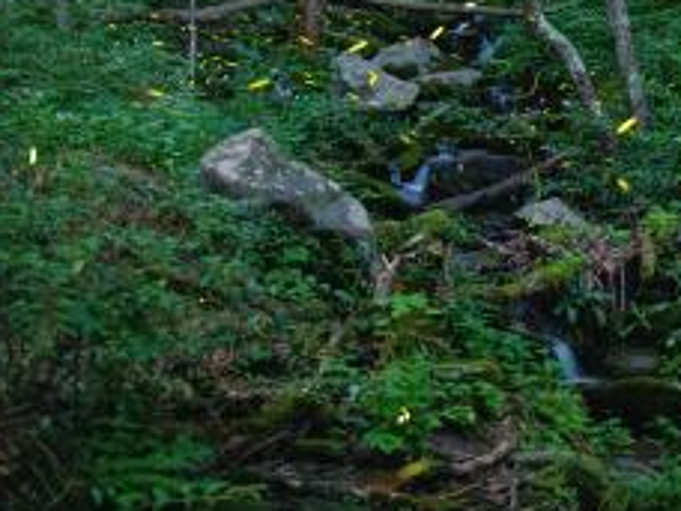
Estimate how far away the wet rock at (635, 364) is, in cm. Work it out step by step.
Endpoints: (602, 362), (660, 362)
True span: about 38.5 cm
Span in pixels = 660 - 602 = 58 px
Focal length: about 1160 px
Distance from the camera = focal length * true span / span in pixels = 1160 * 38.5 / 58 = 770.0 cm
